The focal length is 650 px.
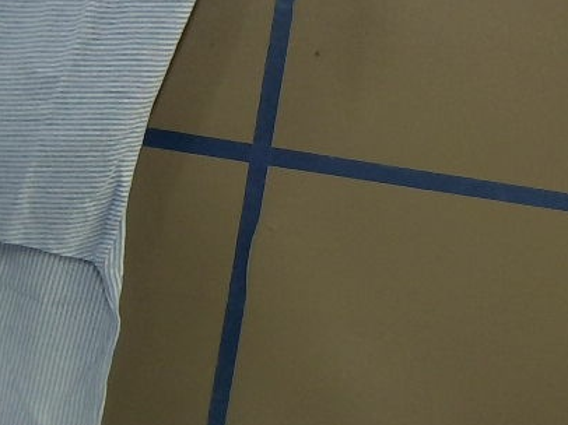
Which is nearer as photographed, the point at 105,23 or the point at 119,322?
the point at 105,23

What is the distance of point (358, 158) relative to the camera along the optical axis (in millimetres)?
340

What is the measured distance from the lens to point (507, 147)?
0.343 metres

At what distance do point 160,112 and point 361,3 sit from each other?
0.390 ft

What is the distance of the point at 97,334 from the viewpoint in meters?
0.339

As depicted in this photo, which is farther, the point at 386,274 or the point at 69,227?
the point at 386,274

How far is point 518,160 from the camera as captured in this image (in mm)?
344

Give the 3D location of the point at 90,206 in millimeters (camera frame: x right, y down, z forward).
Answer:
(-96, -3, 324)

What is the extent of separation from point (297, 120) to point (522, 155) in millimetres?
123

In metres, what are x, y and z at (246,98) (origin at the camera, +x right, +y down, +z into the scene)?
(-0.019, -0.059, 0.334)

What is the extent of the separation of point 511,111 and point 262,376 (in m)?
0.195

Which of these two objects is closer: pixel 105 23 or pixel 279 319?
pixel 105 23

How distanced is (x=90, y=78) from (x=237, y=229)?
105 mm

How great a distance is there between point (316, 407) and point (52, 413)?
13.7cm

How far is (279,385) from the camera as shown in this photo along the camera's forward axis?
35.3cm

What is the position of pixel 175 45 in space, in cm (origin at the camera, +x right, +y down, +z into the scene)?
(-5.3, -8.2, 31.5)

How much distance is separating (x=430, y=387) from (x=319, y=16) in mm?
209

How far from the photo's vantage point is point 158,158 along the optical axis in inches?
13.22

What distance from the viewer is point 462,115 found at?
34.0 cm

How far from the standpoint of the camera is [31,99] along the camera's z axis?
1.047 ft

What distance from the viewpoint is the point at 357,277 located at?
348mm
